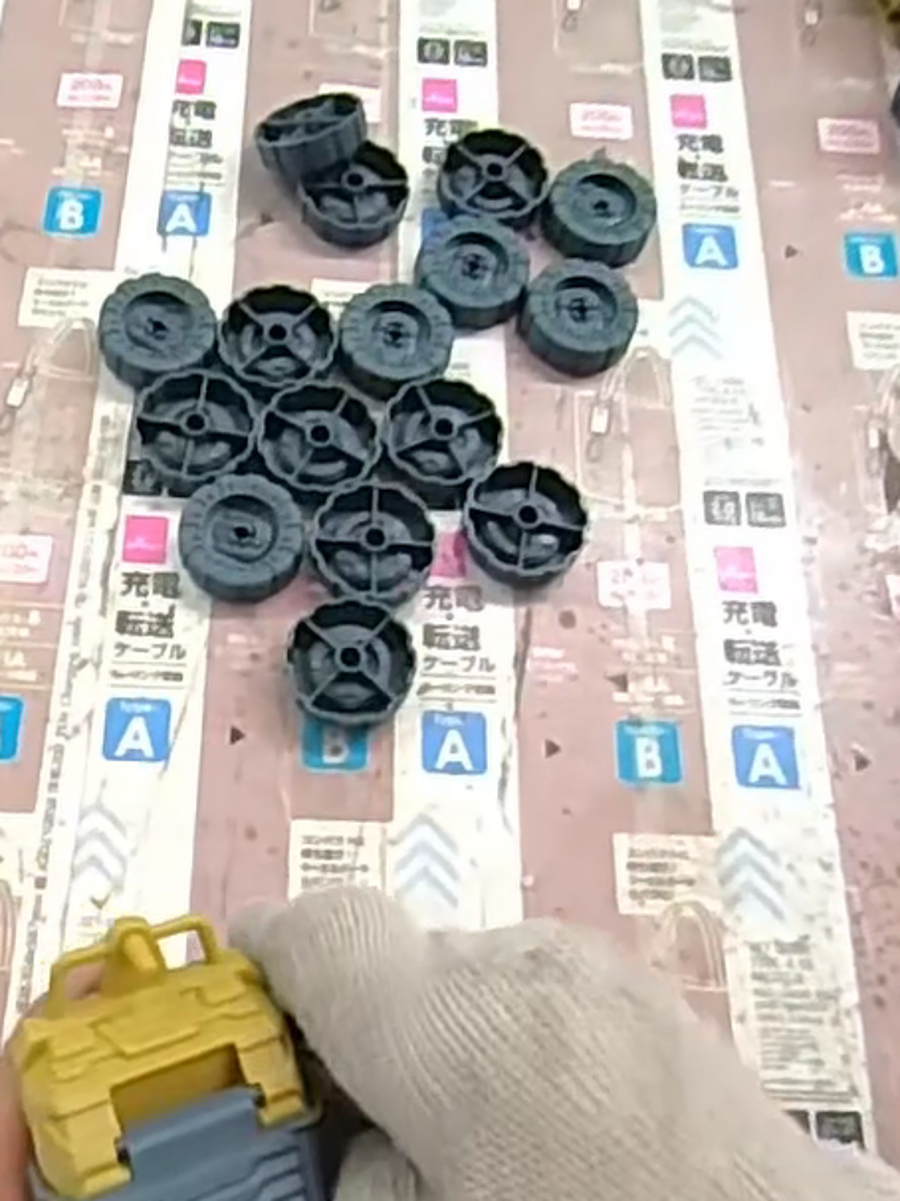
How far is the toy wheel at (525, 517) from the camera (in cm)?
39.3
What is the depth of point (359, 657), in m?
0.366
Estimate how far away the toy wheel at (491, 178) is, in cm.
43.9
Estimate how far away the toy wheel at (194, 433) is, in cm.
39.4
